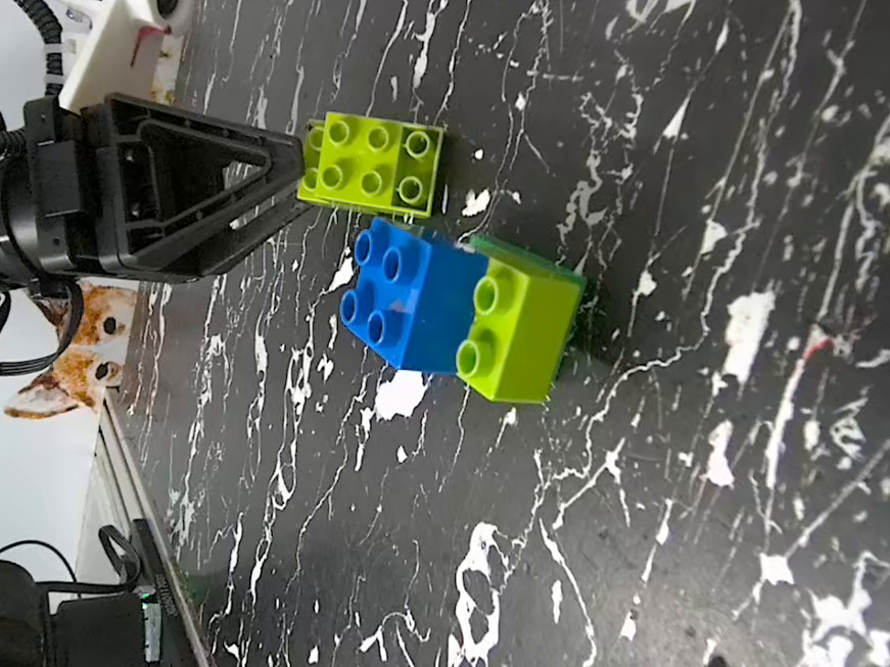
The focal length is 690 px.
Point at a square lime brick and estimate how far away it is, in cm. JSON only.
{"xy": [367, 159], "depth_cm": 26.6}
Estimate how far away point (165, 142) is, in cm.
28.1
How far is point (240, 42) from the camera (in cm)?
48.2
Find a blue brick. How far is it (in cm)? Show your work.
Position in the image: (408, 304)
Opposite edges: (386, 361), (430, 236)
Size in the image = sqrt((430 - 386)^2 + (361 - 236)^2) = 133 px
Real size ≈ 3.2 cm
Distance from the camera = focal length * real size / size in the image = 690 * 3.2 / 133 = 16.6 cm
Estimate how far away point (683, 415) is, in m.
0.173
